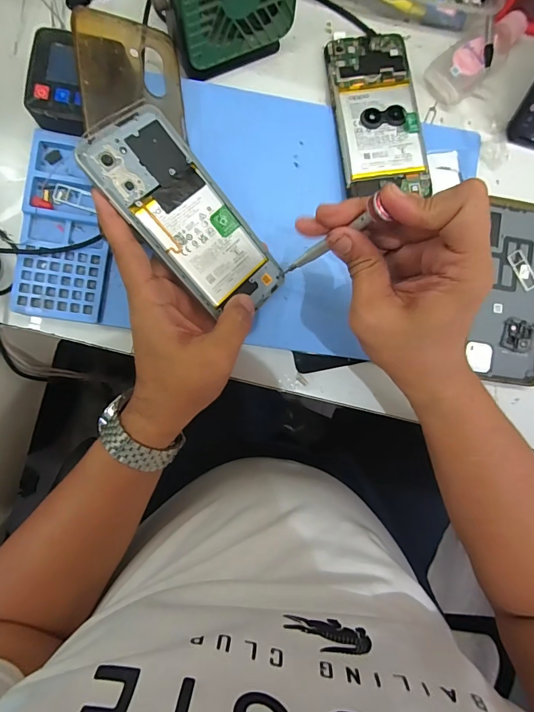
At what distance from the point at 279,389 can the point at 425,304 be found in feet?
0.511

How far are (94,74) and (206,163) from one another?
0.329 feet

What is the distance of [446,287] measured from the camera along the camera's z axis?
21.4cm

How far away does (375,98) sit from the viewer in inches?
13.40

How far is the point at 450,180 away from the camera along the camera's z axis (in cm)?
35.4

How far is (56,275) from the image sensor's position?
0.317 m

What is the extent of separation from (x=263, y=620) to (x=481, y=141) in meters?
0.430

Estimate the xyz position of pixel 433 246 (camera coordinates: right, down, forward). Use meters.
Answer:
(0.095, -0.063, 0.223)

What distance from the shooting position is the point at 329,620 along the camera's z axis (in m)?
0.244

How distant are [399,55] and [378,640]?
46.1cm

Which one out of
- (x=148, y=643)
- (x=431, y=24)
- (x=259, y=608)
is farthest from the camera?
(x=431, y=24)

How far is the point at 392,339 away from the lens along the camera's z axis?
0.766 ft

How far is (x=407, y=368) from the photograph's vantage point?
0.804 feet

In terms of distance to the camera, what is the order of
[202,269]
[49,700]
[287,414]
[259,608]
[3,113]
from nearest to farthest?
[49,700] < [259,608] < [202,269] < [3,113] < [287,414]

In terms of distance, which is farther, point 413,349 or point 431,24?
point 431,24

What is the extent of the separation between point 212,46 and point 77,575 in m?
0.433

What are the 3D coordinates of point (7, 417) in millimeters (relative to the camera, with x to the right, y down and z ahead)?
(-247, 59, 370)

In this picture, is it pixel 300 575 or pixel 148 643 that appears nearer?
pixel 148 643

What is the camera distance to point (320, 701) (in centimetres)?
19.1

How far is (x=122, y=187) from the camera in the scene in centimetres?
26.8

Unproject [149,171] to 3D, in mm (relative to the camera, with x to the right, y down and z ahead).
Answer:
(-84, -132, 278)

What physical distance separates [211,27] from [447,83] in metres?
0.214

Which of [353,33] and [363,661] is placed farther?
[353,33]
